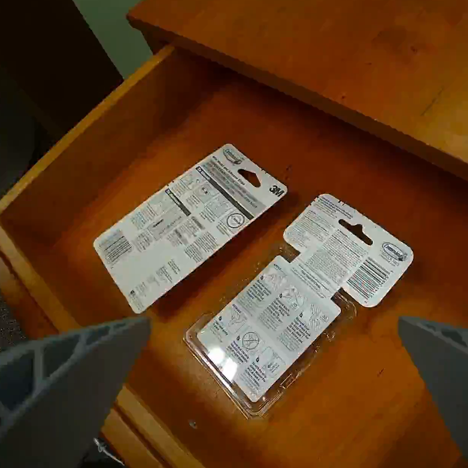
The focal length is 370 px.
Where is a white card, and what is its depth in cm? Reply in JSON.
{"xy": [170, 234], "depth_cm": 33.5}
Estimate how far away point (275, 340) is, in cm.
27.1
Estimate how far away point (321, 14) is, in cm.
32.2
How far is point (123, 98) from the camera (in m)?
0.364
